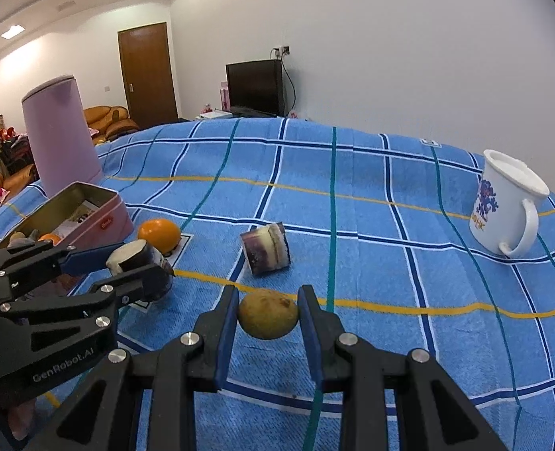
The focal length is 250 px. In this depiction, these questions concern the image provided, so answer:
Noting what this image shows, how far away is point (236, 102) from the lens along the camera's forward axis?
2.020 meters

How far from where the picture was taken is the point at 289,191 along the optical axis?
29.9cm

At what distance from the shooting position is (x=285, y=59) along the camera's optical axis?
1.535 meters

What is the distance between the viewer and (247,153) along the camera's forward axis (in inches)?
13.62

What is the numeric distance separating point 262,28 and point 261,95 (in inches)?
25.36

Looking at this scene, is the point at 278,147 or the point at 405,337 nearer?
the point at 405,337

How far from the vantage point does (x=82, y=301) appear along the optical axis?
0.086 meters

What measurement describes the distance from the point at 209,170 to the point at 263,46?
191.2 cm

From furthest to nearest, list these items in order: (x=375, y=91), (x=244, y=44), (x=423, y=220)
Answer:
(x=244, y=44), (x=375, y=91), (x=423, y=220)

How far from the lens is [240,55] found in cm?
190.3

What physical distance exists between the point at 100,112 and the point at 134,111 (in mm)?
754

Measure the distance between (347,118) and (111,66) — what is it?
396.3 cm

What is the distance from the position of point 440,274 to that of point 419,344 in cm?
7.5

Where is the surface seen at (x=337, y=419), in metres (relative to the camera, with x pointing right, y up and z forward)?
(0.035, -0.108, 0.102)

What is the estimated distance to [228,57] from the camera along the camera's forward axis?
206.1 centimetres

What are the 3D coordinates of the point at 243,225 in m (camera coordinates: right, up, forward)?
(-0.035, 0.000, 0.246)

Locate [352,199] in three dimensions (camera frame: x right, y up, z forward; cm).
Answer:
(9.0, 3.2, 28.7)

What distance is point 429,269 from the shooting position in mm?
187

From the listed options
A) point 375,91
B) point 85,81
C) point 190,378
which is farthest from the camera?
point 85,81

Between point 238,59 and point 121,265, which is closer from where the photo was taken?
point 121,265

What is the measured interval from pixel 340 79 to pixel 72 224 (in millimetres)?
1521

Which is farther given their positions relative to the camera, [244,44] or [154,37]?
[154,37]

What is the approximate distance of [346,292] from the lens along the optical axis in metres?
0.177
